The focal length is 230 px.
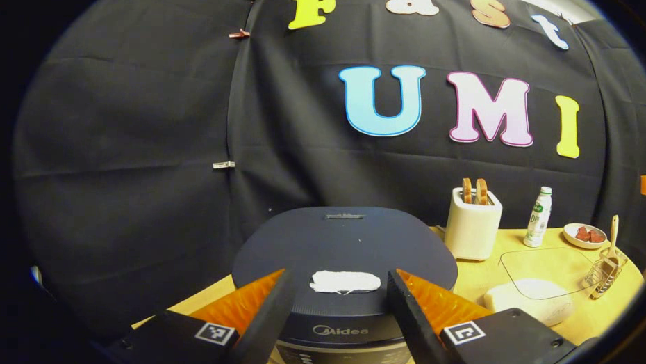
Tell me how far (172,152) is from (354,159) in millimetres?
692

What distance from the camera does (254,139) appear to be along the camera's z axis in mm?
954

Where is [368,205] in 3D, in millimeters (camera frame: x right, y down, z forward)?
(177, 105, 848)

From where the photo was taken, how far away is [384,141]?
78.3 centimetres

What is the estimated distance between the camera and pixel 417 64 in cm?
67.9

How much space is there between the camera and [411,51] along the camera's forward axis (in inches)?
26.51

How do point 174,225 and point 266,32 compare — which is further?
point 266,32

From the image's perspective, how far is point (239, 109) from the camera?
0.925 m

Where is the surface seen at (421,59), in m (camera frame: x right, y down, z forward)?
(0.367, -0.534, 0.669)

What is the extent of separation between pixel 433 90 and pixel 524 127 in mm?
405

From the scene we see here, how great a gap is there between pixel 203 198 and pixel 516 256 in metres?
1.107

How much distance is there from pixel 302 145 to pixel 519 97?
0.919 metres

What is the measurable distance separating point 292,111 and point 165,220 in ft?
2.281

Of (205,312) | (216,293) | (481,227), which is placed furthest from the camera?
(481,227)

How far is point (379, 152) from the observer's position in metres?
0.796

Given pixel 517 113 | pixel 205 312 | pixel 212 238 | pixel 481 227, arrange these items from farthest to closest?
pixel 212 238
pixel 517 113
pixel 481 227
pixel 205 312

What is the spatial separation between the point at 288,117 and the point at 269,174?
0.292m

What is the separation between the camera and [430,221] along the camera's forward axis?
776 mm

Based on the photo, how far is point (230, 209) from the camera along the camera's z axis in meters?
0.952

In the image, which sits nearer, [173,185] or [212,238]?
[173,185]

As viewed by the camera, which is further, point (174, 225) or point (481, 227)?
point (174, 225)

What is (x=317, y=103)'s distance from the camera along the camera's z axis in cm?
85.0

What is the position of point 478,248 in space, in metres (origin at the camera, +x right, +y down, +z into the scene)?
(0.383, 0.190, 0.430)
